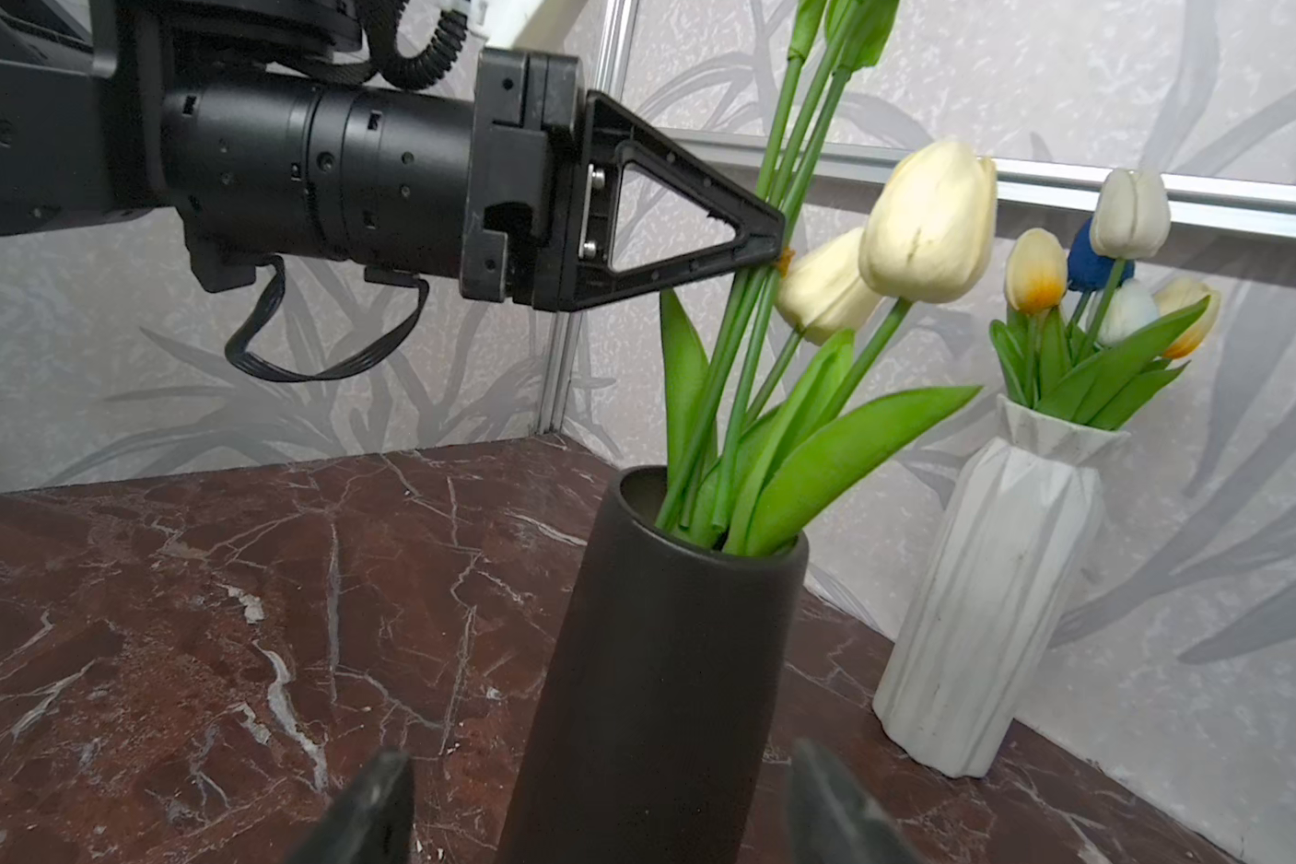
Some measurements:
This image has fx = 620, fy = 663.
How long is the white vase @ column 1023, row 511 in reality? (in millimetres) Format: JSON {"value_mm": 237}
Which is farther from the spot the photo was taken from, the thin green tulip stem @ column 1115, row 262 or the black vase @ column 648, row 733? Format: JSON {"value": "thin green tulip stem"}
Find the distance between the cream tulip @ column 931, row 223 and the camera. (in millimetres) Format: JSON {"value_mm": 182}
